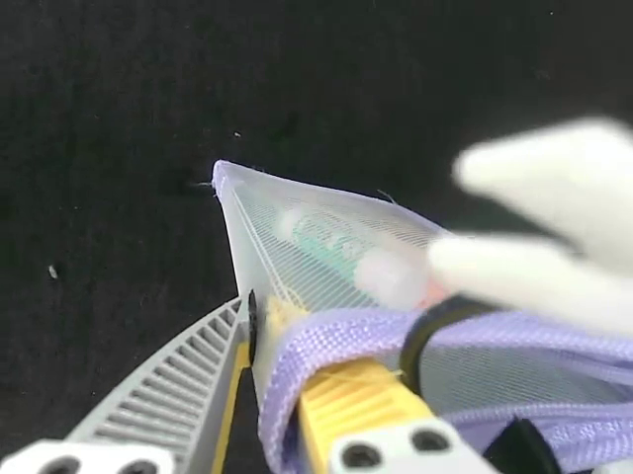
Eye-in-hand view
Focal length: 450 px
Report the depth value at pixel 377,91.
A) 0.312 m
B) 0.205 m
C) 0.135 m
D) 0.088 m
A

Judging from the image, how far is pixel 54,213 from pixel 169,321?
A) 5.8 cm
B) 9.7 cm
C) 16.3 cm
B

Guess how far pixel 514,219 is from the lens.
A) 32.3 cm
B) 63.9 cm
A

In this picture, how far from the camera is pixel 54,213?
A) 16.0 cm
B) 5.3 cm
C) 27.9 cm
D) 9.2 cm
C

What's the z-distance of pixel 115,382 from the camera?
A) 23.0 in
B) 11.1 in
B

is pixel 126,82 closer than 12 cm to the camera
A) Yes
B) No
B

